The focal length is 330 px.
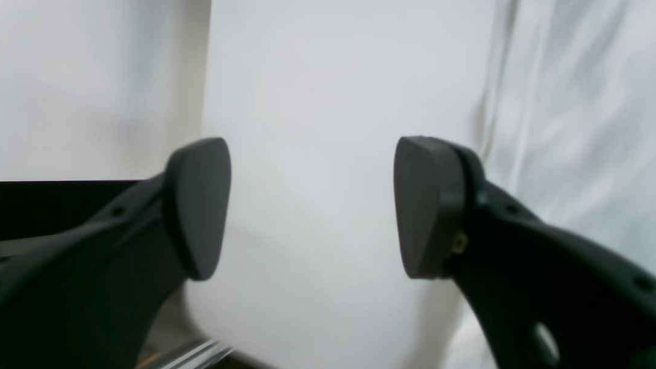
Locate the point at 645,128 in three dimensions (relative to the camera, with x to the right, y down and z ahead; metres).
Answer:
(0.198, -0.035, 0.207)

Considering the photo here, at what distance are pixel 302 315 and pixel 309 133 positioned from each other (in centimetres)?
17.2

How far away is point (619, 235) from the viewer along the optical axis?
8.35 inches

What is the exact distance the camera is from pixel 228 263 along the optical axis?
1.174 feet

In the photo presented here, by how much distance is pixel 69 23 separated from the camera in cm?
40.7

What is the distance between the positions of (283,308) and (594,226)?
260 mm

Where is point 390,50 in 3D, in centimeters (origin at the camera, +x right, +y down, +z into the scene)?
(5.3, -11.4, 28.0)

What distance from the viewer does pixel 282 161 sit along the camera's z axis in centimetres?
33.0

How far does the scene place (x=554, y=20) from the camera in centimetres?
22.6

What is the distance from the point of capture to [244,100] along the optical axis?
0.35 m

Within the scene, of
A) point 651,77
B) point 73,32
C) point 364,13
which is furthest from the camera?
point 73,32

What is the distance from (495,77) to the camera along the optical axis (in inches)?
9.56

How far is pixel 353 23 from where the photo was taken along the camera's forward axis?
11.60 inches

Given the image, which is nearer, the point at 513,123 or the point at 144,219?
the point at 144,219

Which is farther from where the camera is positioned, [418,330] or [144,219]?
[418,330]

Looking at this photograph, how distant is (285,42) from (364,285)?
0.24 metres

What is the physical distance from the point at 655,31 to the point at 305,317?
333mm

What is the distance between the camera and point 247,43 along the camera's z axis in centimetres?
35.0

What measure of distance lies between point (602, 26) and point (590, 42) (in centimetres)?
1.2

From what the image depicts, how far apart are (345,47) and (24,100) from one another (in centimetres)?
40.0

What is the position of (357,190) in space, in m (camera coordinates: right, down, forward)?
(0.026, 0.006, 0.293)

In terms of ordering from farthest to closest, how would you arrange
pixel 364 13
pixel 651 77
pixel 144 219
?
1. pixel 364 13
2. pixel 651 77
3. pixel 144 219

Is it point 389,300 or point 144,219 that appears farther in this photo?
point 389,300
